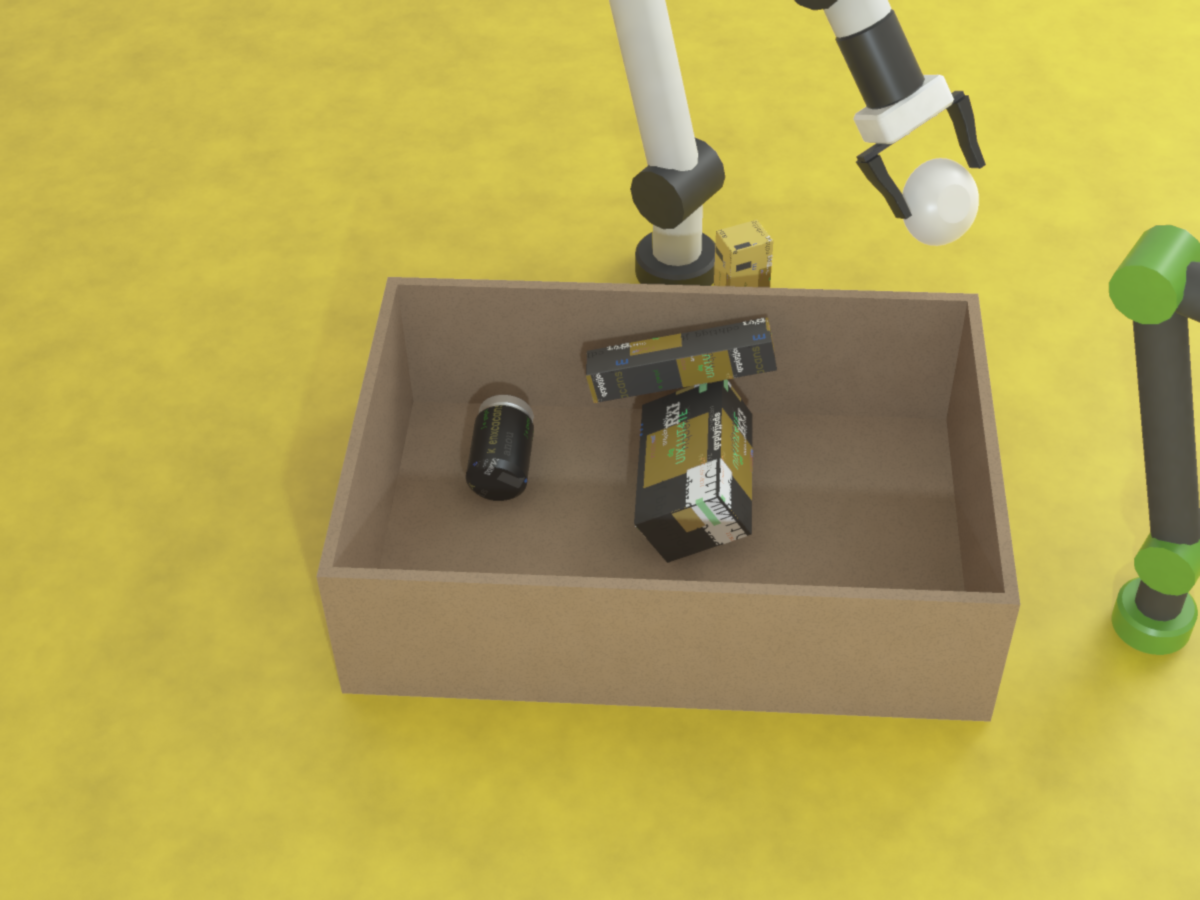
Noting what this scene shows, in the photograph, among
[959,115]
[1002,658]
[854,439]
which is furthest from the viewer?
[854,439]

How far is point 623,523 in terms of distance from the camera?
1.715 m

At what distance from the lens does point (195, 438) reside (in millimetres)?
1816

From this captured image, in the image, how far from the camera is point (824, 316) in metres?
1.717

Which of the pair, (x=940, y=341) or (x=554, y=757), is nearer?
(x=554, y=757)

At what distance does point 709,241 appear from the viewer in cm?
197.6

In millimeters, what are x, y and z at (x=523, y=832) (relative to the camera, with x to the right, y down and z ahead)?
(-67, 334, 1471)

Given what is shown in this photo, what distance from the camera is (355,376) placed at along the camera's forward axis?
6.163ft

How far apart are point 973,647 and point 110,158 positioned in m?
1.307

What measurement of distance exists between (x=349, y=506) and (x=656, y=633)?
30.1cm

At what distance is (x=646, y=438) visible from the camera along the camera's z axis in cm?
171.4

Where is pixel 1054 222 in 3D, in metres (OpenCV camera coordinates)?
(0.550, -0.276, 2.043)

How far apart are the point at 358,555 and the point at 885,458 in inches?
22.34

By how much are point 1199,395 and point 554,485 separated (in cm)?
70.9

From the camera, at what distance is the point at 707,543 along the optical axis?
1651mm

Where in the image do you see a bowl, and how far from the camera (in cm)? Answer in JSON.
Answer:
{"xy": [940, 201], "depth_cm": 165.1}

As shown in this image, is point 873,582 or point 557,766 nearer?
point 557,766

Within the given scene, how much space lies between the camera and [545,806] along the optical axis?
1.489 m
